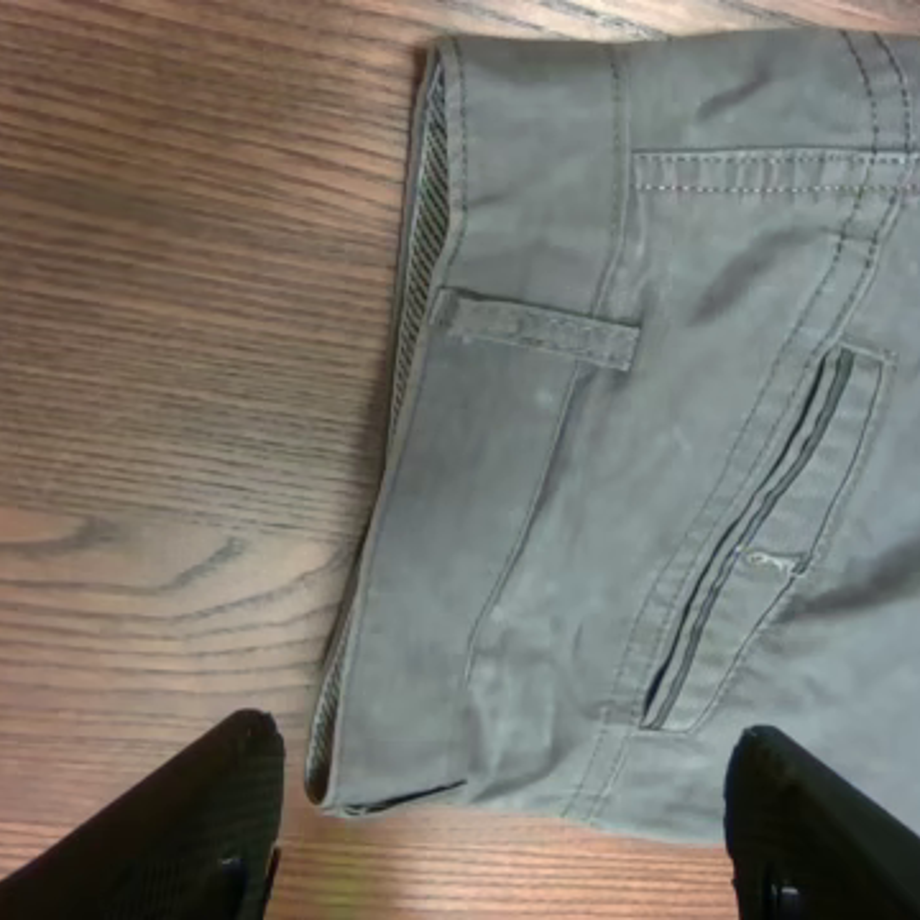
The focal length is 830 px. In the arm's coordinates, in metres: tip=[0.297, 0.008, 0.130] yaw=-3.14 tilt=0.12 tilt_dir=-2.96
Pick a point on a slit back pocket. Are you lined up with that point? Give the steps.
Slit back pocket: pixel (765, 553)
Where the gripper would land: (448, 369)
Error right in the image ~ 0.098 m
Error up in the image ~ -0.063 m
Image right, in the arm's axes = (cos(yaw), sin(yaw)) = (cos(-3.14), sin(-3.14)) = (-1.000, -0.002)
Image up, in the arm's axes = (-sin(yaw), cos(yaw)) = (0.002, -1.000)
Move = error right * image right + error up * image up = 0.098 * (-1.000, -0.002) + (-0.063) * (0.002, -1.000) = (-0.098, 0.063) m
Goal = tip + move = (0.297, 0.008) + (-0.098, 0.063) = (0.199, 0.071) m
Distance to move = sqrt((-0.098)**2 + 0.063**2) = 0.117 m
Lined up (within 0.02 m)? 0.117 >= 0.02, so no
